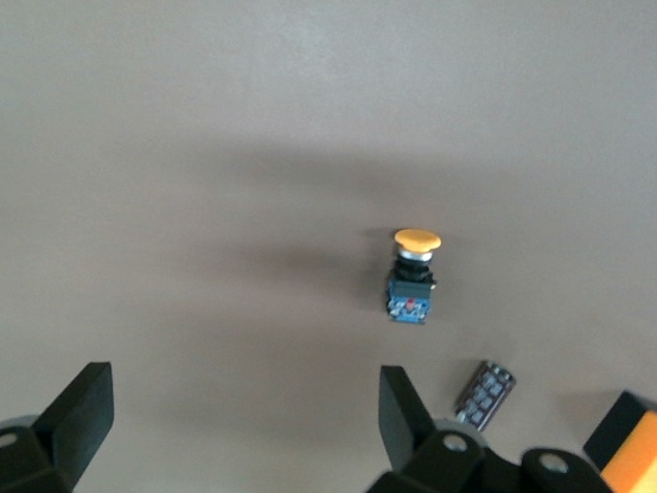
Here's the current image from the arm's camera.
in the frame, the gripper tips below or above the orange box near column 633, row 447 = Above
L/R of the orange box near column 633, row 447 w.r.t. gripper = Right
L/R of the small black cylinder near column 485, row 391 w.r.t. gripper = Right
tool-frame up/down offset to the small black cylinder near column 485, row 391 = 13.6 cm down
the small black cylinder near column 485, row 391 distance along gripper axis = 23.9 cm
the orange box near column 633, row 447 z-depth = 39.8 cm
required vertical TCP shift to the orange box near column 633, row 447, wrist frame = 17.3 cm down
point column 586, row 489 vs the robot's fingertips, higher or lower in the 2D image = Lower
